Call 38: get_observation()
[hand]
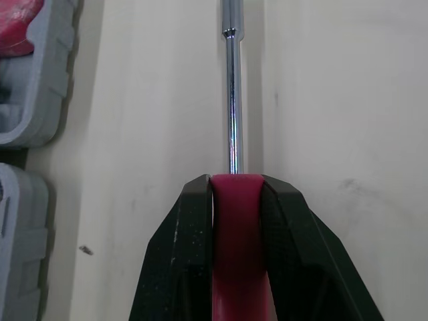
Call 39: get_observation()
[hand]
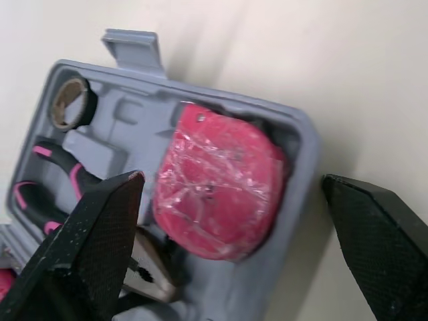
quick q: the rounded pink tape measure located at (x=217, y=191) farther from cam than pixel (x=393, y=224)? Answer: Yep.
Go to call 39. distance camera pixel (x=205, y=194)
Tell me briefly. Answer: Pixel (x=205, y=194) has a depth from the camera of 4.3 inches.
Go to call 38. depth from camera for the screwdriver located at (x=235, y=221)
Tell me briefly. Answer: The camera sees the screwdriver located at (x=235, y=221) at a depth of 3.3 inches.
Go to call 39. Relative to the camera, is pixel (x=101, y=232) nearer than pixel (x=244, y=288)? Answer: Yep.
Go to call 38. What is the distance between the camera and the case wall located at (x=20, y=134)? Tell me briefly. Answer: The range from the camera to the case wall located at (x=20, y=134) is 4.3 inches.
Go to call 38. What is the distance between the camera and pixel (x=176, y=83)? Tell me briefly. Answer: Along the camera's viewing axis, pixel (x=176, y=83) is 5.0 inches out.
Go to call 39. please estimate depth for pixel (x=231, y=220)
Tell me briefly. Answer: The estimated depth of pixel (x=231, y=220) from the camera is 3.9 inches.
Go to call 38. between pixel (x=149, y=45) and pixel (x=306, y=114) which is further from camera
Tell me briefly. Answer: Of pixel (x=149, y=45) and pixel (x=306, y=114), the more remote from the camera is pixel (x=149, y=45).
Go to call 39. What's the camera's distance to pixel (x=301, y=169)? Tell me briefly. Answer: The depth of pixel (x=301, y=169) is 3.6 inches.
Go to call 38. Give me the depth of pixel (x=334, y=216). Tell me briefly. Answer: The z-distance from the camera to pixel (x=334, y=216) is 4.1 inches.
